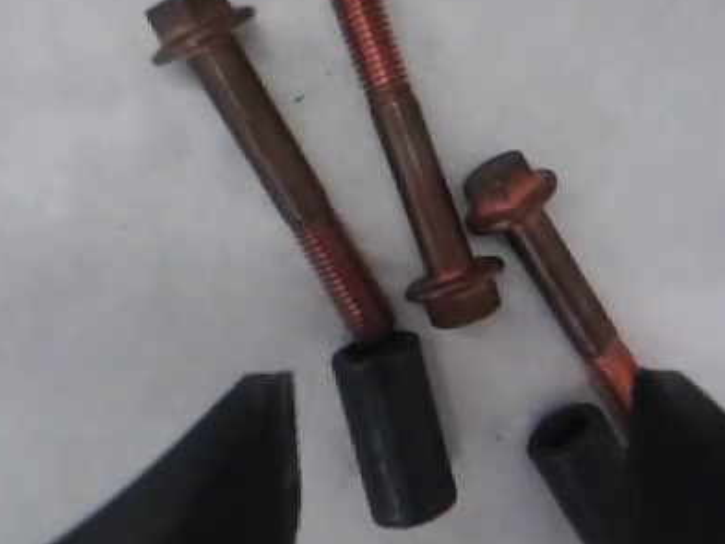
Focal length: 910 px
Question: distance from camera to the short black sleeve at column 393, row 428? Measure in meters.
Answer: 0.17 m

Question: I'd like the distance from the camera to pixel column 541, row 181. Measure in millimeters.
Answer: 172 mm

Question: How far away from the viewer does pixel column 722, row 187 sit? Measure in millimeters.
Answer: 195 mm

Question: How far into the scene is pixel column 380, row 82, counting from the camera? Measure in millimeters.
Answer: 170 mm

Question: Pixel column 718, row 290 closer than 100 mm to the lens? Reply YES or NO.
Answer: NO

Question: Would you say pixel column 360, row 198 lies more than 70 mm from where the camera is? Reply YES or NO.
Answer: YES

